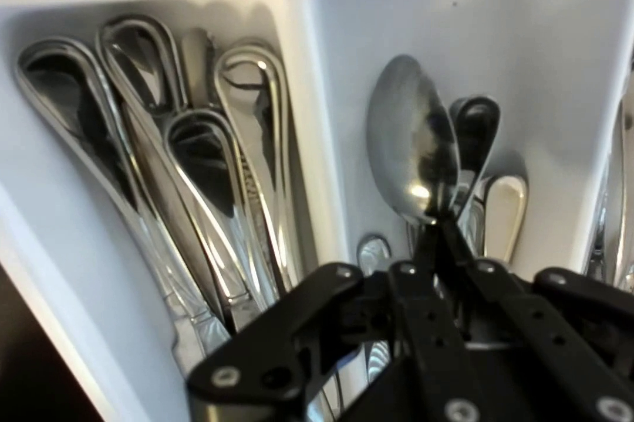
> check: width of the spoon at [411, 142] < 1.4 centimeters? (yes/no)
no
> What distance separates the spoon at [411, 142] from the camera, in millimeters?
149 millimeters
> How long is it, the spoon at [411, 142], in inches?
2.3 inches
